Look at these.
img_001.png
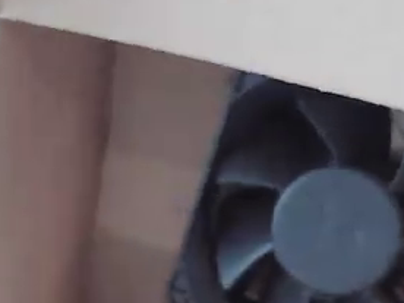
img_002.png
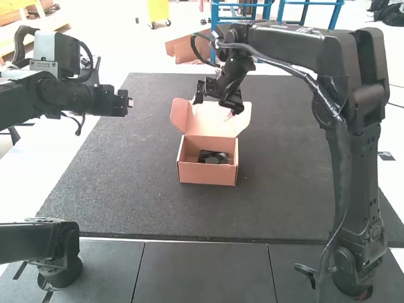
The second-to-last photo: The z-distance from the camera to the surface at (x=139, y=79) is 288 millimeters.
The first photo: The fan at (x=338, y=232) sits 252 millimeters from the camera.
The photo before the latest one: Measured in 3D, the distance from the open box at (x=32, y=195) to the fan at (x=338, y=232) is 97 millimeters.
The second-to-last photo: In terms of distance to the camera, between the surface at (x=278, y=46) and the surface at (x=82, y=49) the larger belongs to the surface at (x=82, y=49).
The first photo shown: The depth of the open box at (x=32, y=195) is 248 millimeters.
